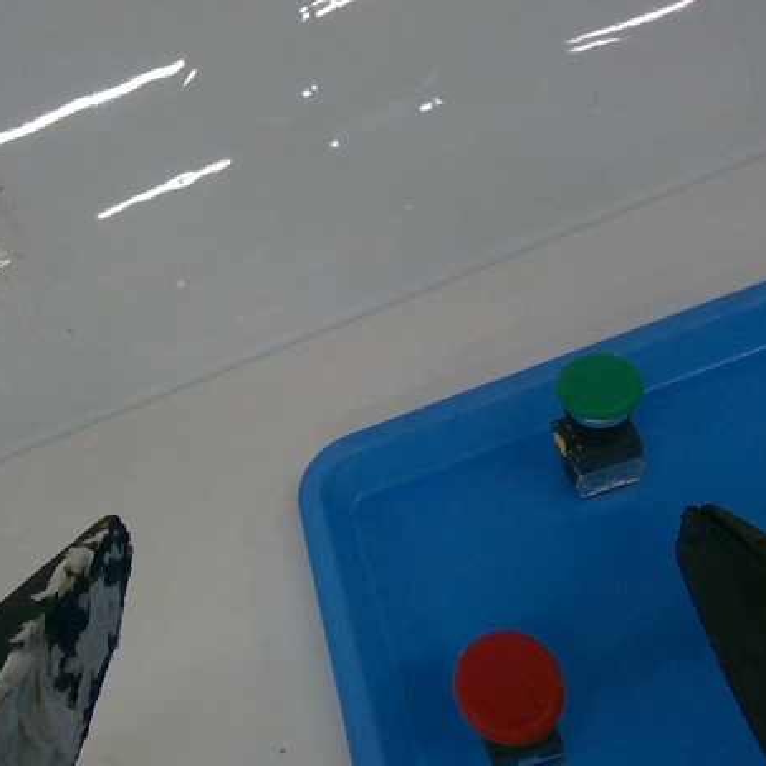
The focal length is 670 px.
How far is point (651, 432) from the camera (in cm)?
35.9
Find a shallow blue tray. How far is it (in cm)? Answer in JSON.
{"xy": [447, 526], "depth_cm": 35.7}
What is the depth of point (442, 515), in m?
0.362
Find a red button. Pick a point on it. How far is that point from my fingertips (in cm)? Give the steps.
Where the fingertips would meet: at (403, 536), depth ≈ 10.0 cm
Red button: at (507, 675), depth ≈ 23.0 cm
Forward = object depth - fingertip depth = 23.0 - 10.0 = 13.0 cm
Right of the fingertips ≈ 4.8 cm
Down from the fingertips ≈ 7.8 cm
Straight-line distance = √(forward² + right² + down²) = √(13.0² + 4.8² + 7.8²) = 15.9 cm
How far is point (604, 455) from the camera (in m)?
0.319
